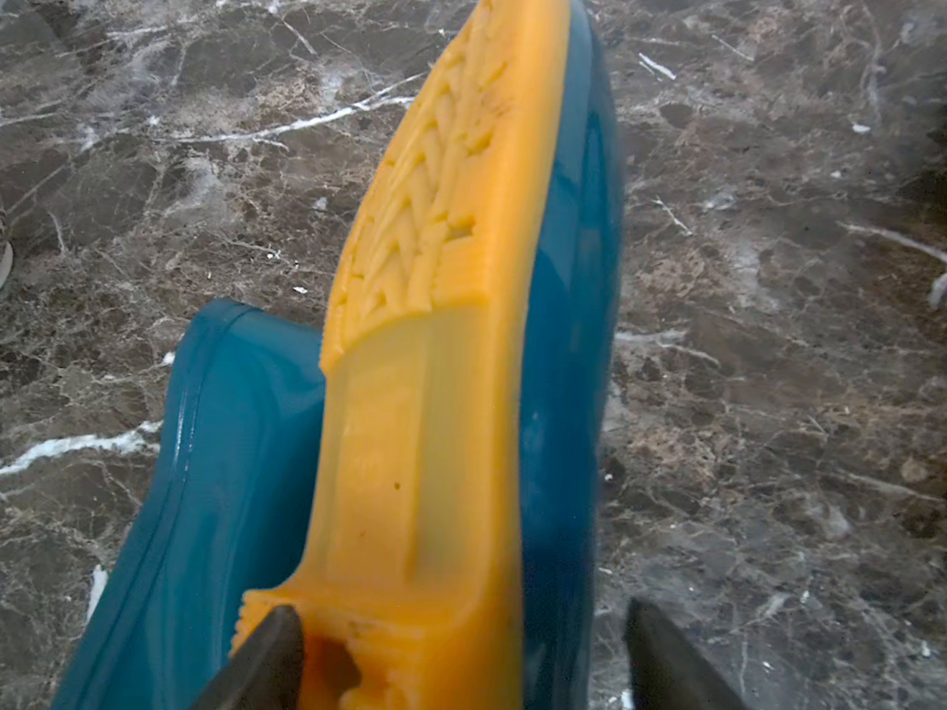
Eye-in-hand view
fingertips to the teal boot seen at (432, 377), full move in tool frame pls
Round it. left 1cm, up 5cm and forward 1cm
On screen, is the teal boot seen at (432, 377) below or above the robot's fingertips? above
